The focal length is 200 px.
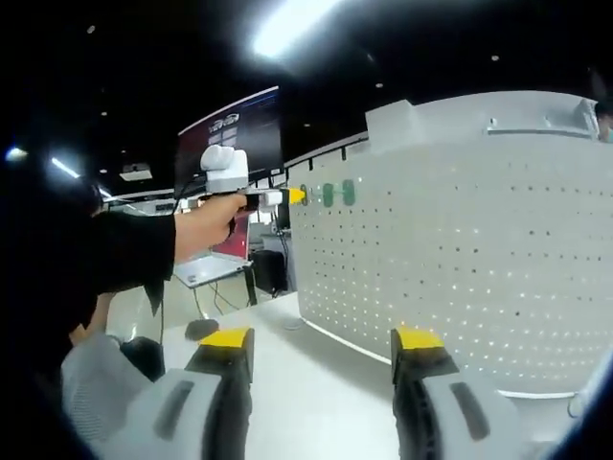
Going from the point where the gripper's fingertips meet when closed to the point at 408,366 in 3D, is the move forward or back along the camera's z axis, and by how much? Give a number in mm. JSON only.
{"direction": "back", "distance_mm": 62}

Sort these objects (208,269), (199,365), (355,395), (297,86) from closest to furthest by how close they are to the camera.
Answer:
(199,365) < (355,395) < (208,269) < (297,86)

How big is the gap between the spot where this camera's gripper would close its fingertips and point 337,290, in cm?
27.3

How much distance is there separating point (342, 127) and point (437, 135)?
1.83 metres

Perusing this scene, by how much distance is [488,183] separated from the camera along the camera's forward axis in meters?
0.17

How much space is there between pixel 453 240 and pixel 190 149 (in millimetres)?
1006

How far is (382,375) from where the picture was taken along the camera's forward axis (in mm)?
282

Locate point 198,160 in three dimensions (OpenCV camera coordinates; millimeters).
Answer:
(-515, -321, 723)

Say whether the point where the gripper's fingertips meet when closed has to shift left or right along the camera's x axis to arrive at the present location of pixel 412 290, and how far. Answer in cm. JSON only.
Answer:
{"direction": "right", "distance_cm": 12.9}

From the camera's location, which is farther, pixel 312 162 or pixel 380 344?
pixel 312 162

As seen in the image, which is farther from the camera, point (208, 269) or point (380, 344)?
point (208, 269)

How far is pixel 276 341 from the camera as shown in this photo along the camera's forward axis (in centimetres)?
41.9

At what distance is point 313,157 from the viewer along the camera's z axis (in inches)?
183.27

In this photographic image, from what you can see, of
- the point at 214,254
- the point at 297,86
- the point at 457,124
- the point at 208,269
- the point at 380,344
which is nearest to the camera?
the point at 380,344

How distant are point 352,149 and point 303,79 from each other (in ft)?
6.50

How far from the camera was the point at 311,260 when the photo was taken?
1.457 ft

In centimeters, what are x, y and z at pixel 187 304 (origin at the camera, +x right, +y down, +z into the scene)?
(-177.0, 94.1, 221.1)

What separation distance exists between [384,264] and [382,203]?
95 millimetres

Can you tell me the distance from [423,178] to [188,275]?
0.76 meters

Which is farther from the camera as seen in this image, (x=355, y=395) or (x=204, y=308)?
(x=204, y=308)

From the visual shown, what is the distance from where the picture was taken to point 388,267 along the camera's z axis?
300 millimetres

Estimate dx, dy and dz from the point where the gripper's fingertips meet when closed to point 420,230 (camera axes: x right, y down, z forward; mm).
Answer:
(128, -61, 126)

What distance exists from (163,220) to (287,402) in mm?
330

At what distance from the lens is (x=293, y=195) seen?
35.8cm

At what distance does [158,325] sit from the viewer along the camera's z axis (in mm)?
1555

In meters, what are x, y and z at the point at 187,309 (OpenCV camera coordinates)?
(-1.684, 0.957, 2.087)

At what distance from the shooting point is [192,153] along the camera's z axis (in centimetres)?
73.5
